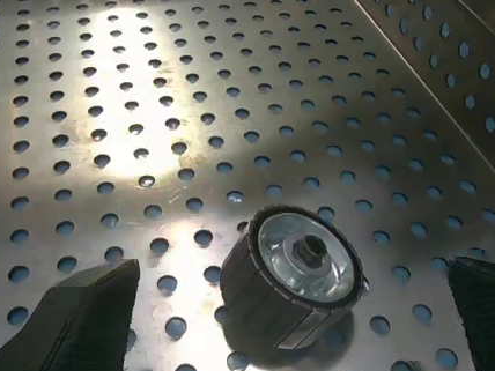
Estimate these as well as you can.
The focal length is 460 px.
Question: Do you know how wide the round flanged metal roller near 293,276 is? Reply in plain English.
Answer: Around 34 millimeters, I'd say.

Question: How much distance separates the camera from the round flanged metal roller near 293,276? Reply in plain English.
Answer: Its depth is about 117 millimeters.

